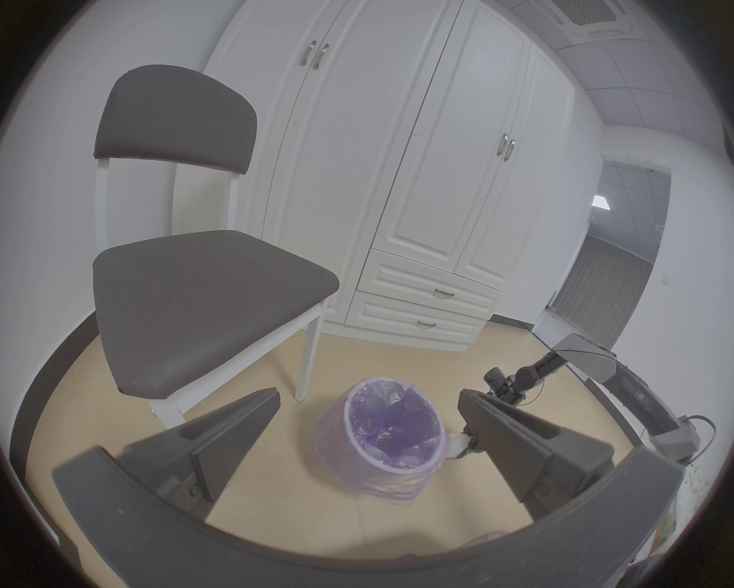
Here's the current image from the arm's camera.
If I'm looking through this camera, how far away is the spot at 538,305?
About 191.2 cm.

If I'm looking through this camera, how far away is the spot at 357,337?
About 95.2 cm.

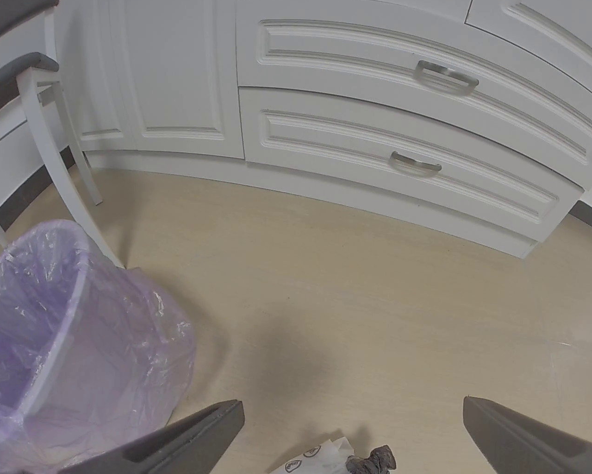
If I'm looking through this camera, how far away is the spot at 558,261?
About 48.6 cm.

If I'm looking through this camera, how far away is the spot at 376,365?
About 32.2 cm.

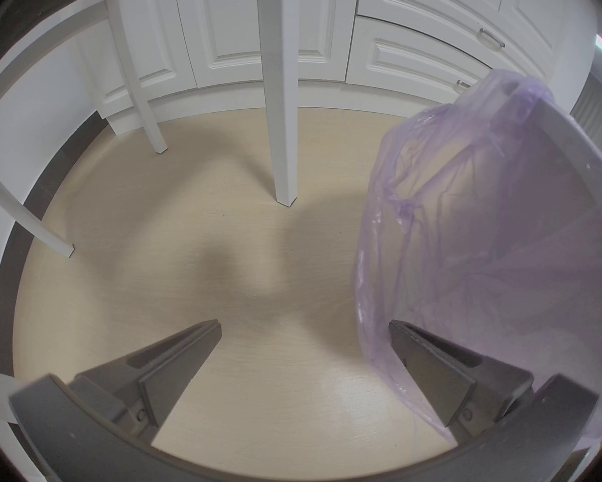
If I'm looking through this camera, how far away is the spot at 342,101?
About 44.5 cm.

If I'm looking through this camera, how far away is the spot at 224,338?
About 20.2 cm.

